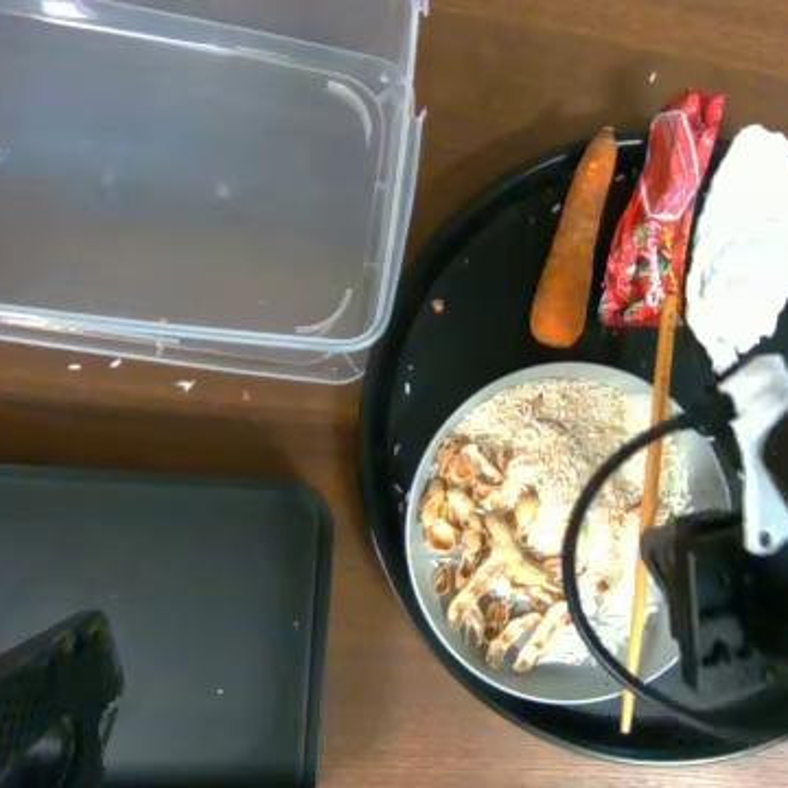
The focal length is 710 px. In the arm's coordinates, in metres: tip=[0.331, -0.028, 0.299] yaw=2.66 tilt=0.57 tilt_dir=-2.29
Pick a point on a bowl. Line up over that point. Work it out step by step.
Bowl: pixel (568, 686)
Spot straight below the gripper: (387, 508)
Error right in the picture ≈ 0.101 m
Error up in the picture ≈ -0.098 m
Picture right, in the arm's axes = (cos(yaw), sin(yaw)) = (cos(2.66), sin(2.66)) = (-0.886, 0.463)
Picture up, in the arm's axes = (-sin(yaw), cos(yaw)) = (-0.463, -0.886)
Move = error right * picture right + error up * picture up = 0.101 * (-0.886, 0.463) + (-0.098) * (-0.463, -0.886) = (-0.044, 0.134) m
New position = tip + move = (0.331, -0.028) + (-0.044, 0.134) = (0.287, 0.106) m
Length of the move = sqrt((-0.044)^2 + 0.134^2) = 0.141 m
Lined up before moving (within 0.02 m)? 0.141 >= 0.02, so no
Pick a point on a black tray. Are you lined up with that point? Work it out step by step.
Black tray: pixel (456, 342)
Spot straight below the gripper: (387, 508)
Error right in the picture ≈ 0.037 m
Error up in the picture ≈ 0.095 m
Picture right, in the arm's axes = (cos(yaw), sin(yaw)) = (cos(2.66), sin(2.66)) = (-0.886, 0.463)
Picture up, in the arm's axes = (-sin(yaw), cos(yaw)) = (-0.463, -0.886)
Move = error right * picture right + error up * picture up = 0.037 * (-0.886, 0.463) + 0.095 * (-0.463, -0.886) = (-0.077, -0.067) m
New position = tip + move = (0.331, -0.028) + (-0.077, -0.067) = (0.254, -0.095) m
Length of the move = sqrt((-0.077)^2 + (-0.067)^2) = 0.102 m
Lined up (within 0.02 m)? 0.102 >= 0.02, so no
